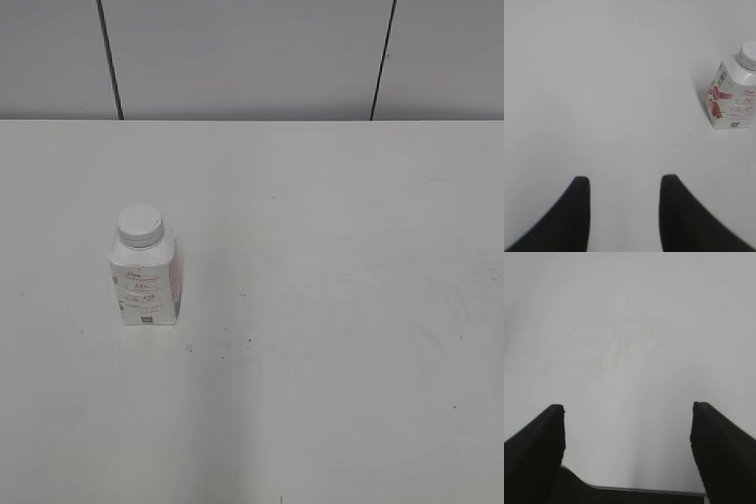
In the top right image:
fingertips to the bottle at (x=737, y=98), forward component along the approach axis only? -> 0.267 meters more.
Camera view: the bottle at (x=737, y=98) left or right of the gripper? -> Right, judging by the image.
